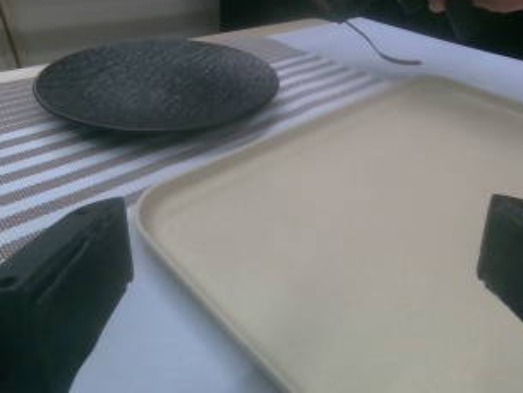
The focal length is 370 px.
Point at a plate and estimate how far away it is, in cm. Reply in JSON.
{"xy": [144, 84], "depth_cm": 35.5}
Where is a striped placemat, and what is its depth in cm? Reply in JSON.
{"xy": [6, 165], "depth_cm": 25.1}
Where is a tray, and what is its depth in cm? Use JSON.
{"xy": [316, 234], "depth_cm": 21.9}
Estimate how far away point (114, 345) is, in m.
0.158
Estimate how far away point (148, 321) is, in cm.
16.9
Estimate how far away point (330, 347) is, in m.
0.163
